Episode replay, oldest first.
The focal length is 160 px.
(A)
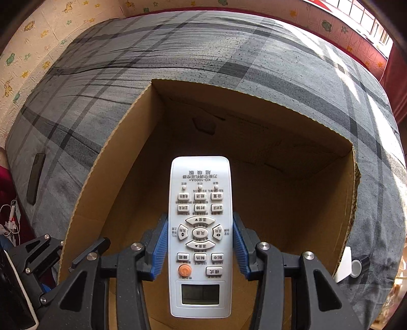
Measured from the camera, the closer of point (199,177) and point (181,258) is point (181,258).
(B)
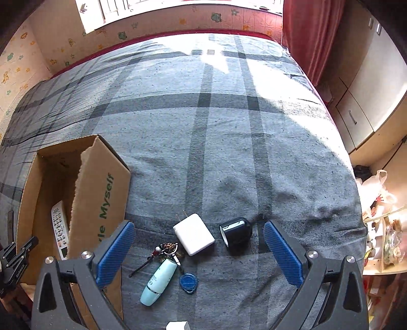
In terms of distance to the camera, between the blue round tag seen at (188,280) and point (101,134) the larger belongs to point (101,134).
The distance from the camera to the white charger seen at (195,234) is 0.208 meters.
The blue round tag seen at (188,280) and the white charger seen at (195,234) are 0.076 meters apart.
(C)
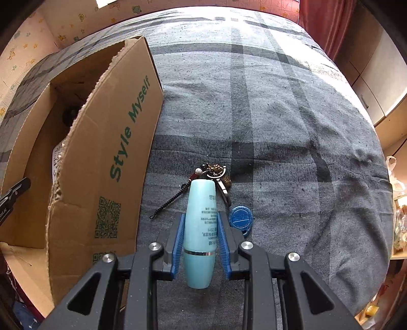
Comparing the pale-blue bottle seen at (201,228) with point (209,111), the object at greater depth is point (209,111).
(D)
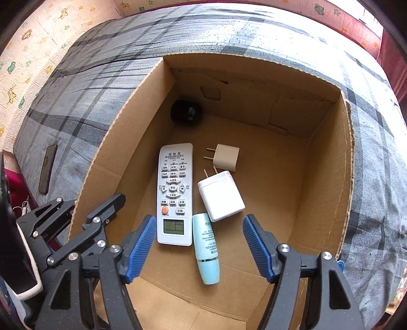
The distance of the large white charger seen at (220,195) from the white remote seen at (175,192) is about 0.058 meters.
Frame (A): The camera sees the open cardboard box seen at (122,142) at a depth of 0.136 meters.
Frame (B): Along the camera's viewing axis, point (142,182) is 0.265 meters out.
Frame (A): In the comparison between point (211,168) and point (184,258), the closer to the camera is point (184,258).
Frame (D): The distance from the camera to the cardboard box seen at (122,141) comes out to 0.147 meters.
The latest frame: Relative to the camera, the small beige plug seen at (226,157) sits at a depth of 0.190 meters.
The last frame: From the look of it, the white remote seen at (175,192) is 0.196 meters from the camera.
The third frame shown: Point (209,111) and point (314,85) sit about 0.258 meters from each other.
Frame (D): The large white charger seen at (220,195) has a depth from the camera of 0.176 meters.
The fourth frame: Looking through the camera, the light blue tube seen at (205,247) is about 0.165 meters away.
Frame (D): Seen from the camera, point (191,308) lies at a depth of 0.160 meters.
